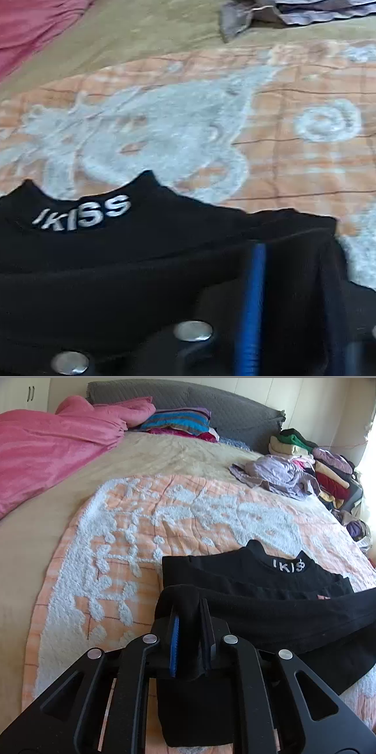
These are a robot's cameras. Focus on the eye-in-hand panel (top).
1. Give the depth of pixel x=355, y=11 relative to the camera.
About 55.9 centimeters.
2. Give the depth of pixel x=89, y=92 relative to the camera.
About 55.3 centimeters.
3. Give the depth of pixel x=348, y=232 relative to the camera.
About 24.3 centimeters.
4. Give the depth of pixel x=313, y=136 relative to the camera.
About 33.5 centimeters.
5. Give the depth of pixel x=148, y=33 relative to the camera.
About 76.8 centimeters.
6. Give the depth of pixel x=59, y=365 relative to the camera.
About 7.6 centimeters.
